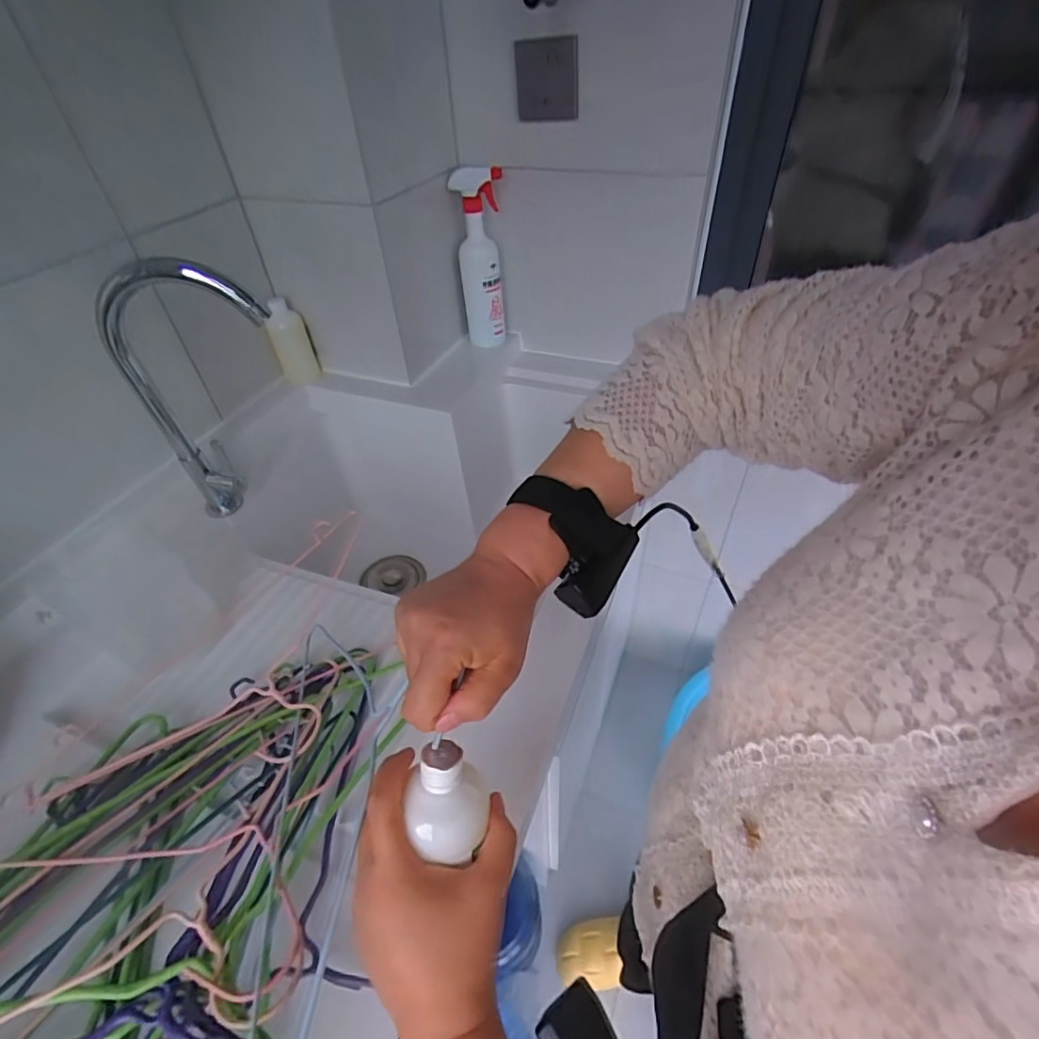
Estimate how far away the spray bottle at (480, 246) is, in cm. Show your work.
Endpoints: (474, 166), (477, 346)
Actual size ≈ 30.6 cm
Size in pixels = √((477 − 474)² + (346 − 166)²) = 180 px
Focal length ≈ 530 px
Distance from the camera = focal length × actual size / size in pixels = 530 × 30.6 / 180 = 90.1 cm
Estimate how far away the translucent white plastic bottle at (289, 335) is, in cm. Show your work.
Endpoints: (274, 297), (309, 383)
Actual size ≈ 15.3 cm
Size in pixels = √((309 − 274)² + (383 − 297)²) = 93 px
Distance from the camera = focal length × actual size / size in pixels = 530 × 15.3 / 93 = 87.2 cm
